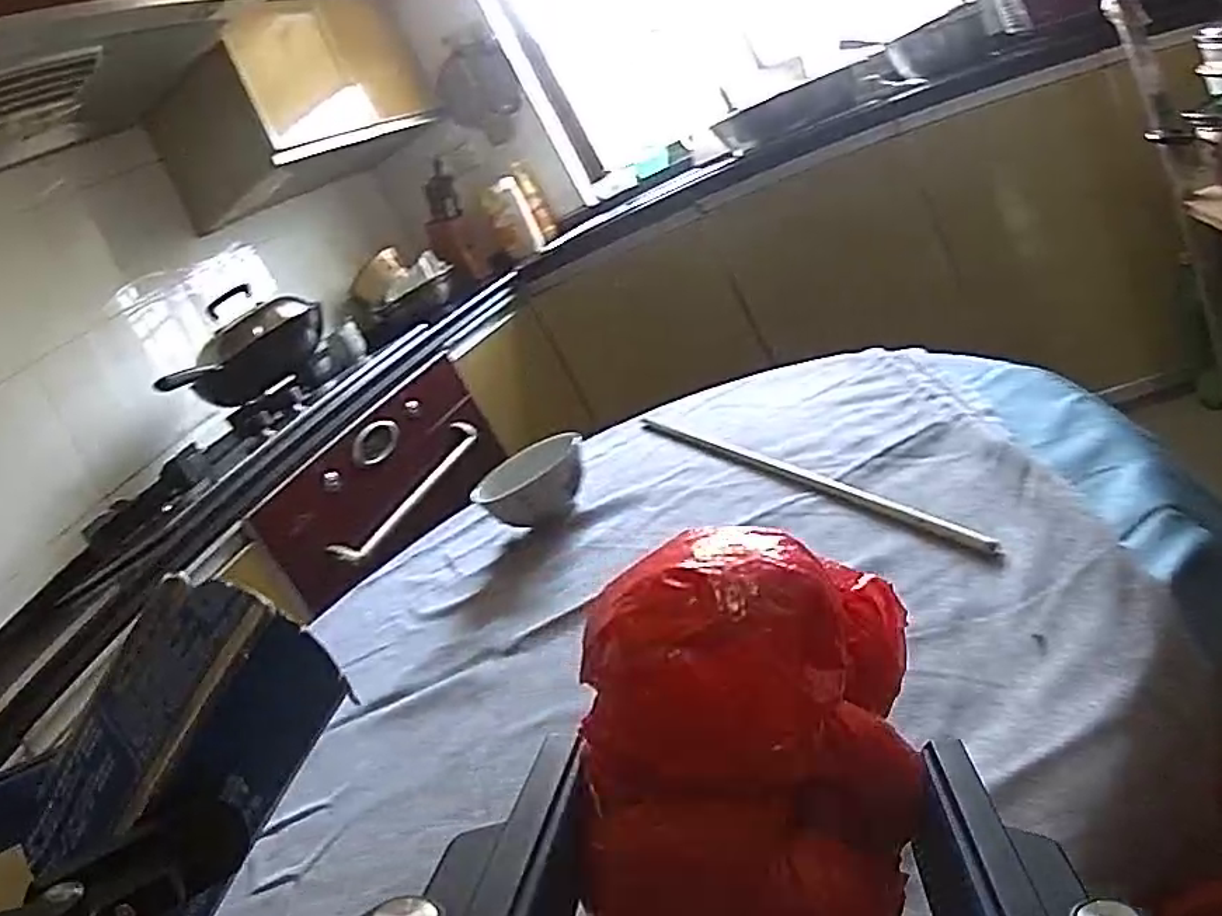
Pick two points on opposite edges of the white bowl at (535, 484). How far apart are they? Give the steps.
Real size ≈ 9.8 cm
Edge pixels: (487, 511), (581, 464)
Size in pixels = √((581 - 487)² + (511 - 464)²) = 105 px
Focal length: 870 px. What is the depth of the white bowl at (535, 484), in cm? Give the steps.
Distance from the camera = focal length · real size / size in pixels = 870 · 9.8 / 105 = 81.2 cm
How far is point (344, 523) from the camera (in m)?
1.140
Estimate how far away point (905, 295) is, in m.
1.633
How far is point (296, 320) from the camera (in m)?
1.394
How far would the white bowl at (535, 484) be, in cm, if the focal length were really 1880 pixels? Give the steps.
Distance from the camera = focal length · real size / size in pixels = 1880 · 9.8 / 105 = 175.5 cm
